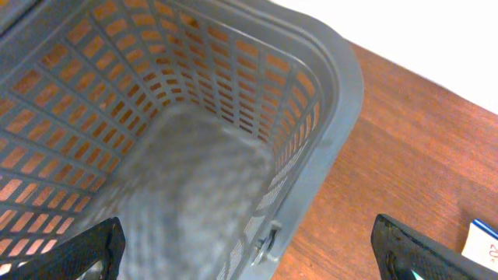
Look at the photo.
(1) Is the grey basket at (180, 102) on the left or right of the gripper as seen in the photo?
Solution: left
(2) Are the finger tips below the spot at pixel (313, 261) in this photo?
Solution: no
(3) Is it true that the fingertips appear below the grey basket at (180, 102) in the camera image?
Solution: yes
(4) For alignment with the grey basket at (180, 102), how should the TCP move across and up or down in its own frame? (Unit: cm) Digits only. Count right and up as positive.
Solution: -12.8, -6.9
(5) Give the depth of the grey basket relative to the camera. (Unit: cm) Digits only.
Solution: 46.5
